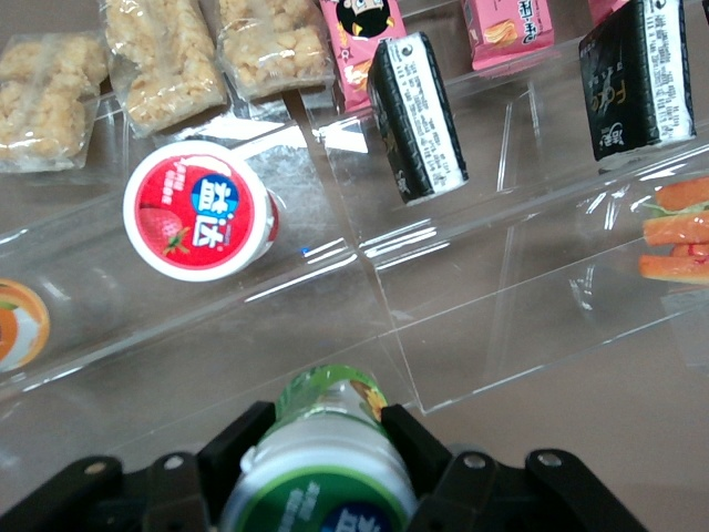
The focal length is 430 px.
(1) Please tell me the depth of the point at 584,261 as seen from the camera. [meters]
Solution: Around 0.356 meters.
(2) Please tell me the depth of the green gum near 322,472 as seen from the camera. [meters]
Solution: Around 0.097 meters.
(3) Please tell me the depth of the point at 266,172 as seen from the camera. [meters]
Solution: Around 0.325 meters.
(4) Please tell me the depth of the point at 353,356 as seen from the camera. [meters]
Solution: Around 0.343 meters.
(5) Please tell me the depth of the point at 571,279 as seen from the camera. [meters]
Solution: Around 0.356 meters.
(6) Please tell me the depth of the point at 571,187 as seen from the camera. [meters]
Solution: Around 0.349 meters.
